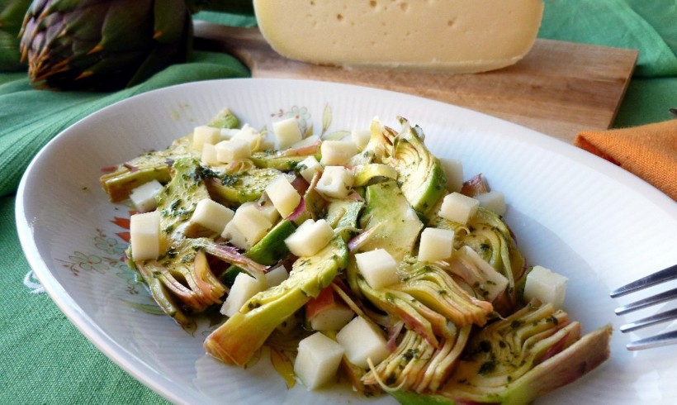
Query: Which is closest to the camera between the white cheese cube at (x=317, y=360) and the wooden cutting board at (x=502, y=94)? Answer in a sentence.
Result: That's the white cheese cube.
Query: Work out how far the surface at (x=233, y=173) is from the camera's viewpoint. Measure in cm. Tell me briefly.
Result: 38.1 centimeters from the camera.
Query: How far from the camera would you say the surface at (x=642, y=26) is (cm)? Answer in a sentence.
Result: I'd say 57.0 centimeters.
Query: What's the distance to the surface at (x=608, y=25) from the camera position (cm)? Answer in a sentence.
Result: It's 58.4 centimeters away.
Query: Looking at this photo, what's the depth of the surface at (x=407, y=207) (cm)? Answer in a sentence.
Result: That's 33.7 centimeters.
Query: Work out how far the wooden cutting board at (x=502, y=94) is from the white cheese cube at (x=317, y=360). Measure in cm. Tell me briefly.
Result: About 24.5 centimeters.
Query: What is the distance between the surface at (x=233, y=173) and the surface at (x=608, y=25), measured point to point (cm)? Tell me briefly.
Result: 31.2 centimeters or so.
